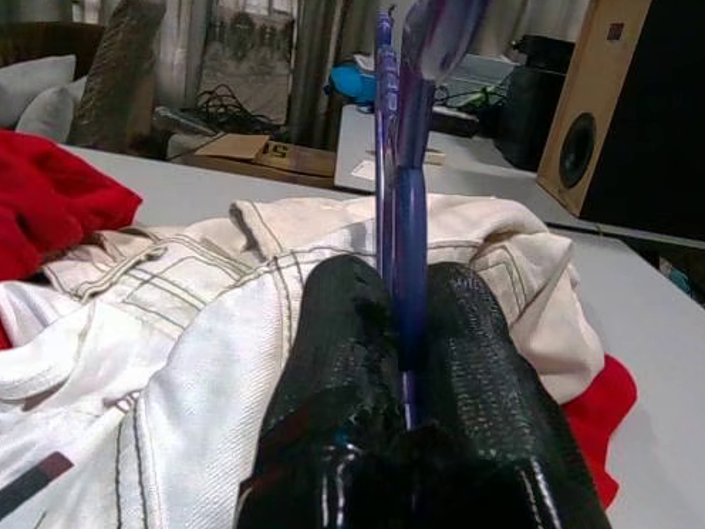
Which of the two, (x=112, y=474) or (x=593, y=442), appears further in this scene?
(x=593, y=442)

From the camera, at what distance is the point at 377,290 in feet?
0.282

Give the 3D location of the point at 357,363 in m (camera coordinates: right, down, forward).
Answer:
(0.000, 0.012, 0.068)

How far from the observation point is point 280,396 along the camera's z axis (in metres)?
0.068

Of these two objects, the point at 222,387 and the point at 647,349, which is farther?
the point at 647,349

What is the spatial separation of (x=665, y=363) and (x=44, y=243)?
0.435 meters

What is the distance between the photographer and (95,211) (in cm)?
36.1

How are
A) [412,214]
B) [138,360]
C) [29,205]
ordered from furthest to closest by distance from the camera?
[29,205] > [138,360] > [412,214]

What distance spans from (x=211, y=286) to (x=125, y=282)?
0.148ft

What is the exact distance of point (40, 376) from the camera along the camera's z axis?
19.6cm

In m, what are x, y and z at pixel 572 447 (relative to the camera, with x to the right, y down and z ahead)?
(0.023, 0.019, 0.061)

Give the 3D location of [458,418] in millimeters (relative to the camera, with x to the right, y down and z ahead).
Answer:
(11, 17, 63)

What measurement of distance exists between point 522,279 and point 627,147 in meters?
0.612

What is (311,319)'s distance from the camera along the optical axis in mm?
79

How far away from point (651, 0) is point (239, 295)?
29.99 inches

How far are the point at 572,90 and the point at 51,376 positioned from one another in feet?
3.006

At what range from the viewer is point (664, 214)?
82.0cm

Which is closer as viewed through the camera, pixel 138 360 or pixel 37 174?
pixel 138 360

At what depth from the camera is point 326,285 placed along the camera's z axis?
3.38 inches

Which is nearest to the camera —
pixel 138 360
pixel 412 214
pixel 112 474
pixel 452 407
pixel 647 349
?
pixel 452 407

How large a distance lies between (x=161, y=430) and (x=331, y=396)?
9.1cm

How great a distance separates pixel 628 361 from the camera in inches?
16.95

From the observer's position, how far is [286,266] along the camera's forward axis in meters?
0.190
